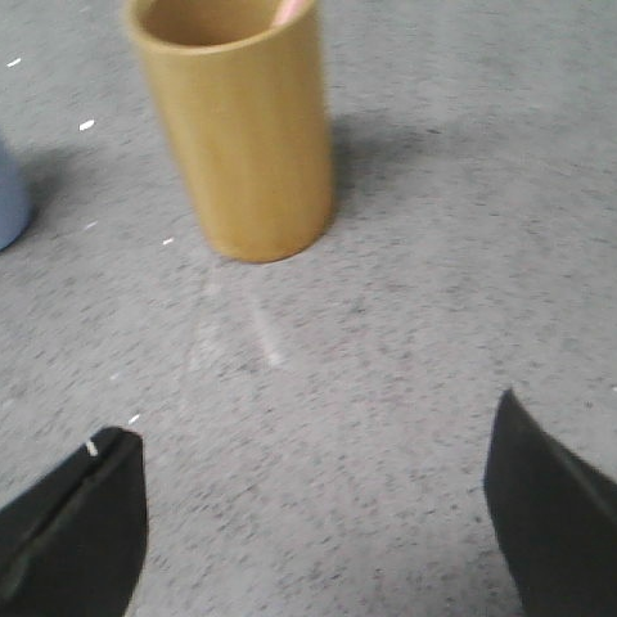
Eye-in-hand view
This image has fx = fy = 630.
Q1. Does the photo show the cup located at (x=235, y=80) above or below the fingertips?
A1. above

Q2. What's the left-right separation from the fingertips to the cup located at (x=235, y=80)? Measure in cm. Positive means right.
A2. -2.9

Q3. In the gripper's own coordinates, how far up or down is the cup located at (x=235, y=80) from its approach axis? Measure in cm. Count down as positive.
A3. -6.2

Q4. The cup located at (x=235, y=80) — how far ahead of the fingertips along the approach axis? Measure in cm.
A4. 16.7

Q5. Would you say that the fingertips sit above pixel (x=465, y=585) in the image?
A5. yes

